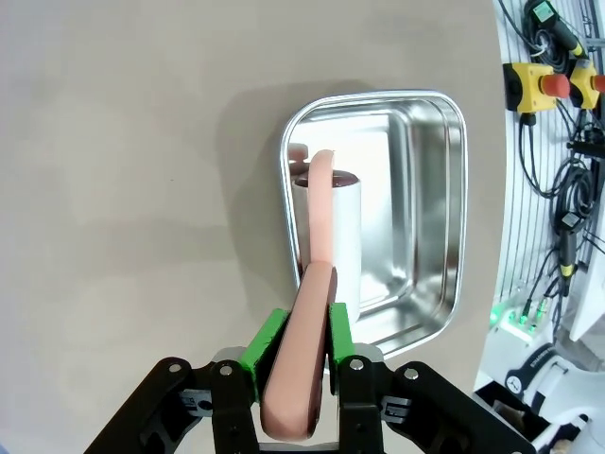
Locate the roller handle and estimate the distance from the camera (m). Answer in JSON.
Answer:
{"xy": [319, 218], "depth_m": 0.183}

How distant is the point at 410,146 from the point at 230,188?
13.7 centimetres

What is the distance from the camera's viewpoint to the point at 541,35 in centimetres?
41.4

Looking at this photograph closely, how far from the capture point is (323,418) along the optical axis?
12.59 inches

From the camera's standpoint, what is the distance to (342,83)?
223 mm

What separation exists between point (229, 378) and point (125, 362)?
18.7 cm

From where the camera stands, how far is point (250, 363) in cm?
10.8

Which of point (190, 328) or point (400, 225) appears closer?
point (190, 328)

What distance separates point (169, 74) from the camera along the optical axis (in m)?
0.185

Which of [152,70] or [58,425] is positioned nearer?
[152,70]

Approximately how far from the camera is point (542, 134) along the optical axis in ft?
1.651

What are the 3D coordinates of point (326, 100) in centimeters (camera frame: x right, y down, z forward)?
(1.3, -6.7, 16.6)

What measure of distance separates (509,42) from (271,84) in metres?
0.467

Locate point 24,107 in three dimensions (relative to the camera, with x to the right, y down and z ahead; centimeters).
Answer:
(-17.6, -7.9, 15.7)

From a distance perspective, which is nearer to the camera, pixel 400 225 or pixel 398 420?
pixel 398 420

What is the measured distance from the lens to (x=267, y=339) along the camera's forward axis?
12.4 cm

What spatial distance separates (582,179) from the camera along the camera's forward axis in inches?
22.02

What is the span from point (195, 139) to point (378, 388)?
17.5 cm
